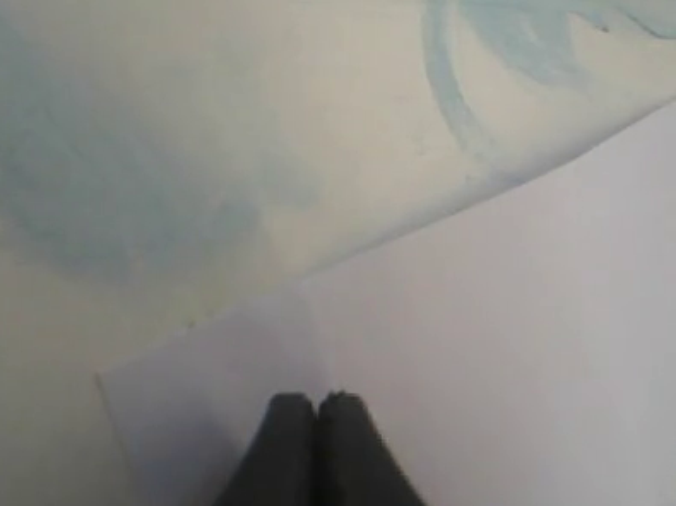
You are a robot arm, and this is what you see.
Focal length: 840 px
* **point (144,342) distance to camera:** 113 mm
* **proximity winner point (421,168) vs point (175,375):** point (175,375)
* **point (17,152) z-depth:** 105 mm
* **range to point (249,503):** 86 mm
